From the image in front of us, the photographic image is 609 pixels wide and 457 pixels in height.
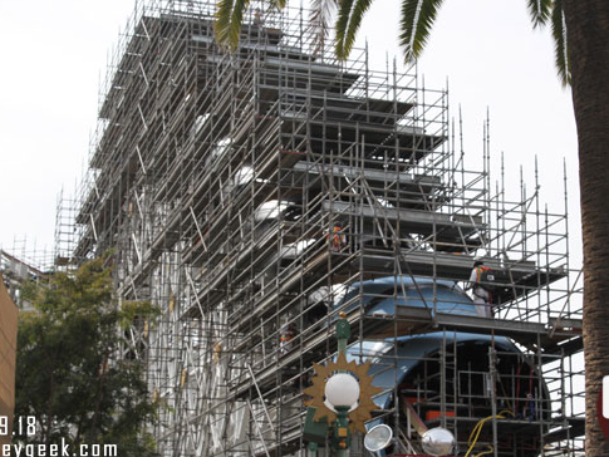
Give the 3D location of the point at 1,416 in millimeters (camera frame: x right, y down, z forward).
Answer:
(-5553, 3446, 21969)

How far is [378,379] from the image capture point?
24130mm

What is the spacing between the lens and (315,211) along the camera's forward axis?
31.5m

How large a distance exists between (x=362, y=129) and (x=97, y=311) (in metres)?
7.95

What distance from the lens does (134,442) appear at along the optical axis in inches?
1131

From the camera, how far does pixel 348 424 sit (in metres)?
13.3

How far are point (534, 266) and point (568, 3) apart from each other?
14.7 m

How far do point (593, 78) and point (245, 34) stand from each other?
28.1m

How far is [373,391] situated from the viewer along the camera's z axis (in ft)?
46.6

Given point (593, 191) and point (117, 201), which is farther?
point (117, 201)

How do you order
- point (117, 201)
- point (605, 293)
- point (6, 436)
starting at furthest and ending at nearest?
point (117, 201) > point (6, 436) > point (605, 293)

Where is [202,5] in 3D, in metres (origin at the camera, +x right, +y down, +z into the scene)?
(-3.77, -8.26, 44.16)

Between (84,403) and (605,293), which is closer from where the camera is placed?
(605,293)

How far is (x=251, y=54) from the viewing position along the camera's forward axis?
3470 cm

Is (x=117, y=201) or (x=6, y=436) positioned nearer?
(x=6, y=436)

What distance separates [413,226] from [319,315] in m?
3.67

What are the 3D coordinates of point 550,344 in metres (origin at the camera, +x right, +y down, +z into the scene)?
(5.29, 2.50, 25.44)

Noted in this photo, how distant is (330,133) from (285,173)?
5.16 ft

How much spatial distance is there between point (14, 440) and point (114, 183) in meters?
23.0

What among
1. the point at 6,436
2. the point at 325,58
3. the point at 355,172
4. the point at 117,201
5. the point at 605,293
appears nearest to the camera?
the point at 605,293

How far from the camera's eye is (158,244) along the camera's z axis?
39.9 m

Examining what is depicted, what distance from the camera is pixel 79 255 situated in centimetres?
5695

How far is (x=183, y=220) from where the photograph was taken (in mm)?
38018
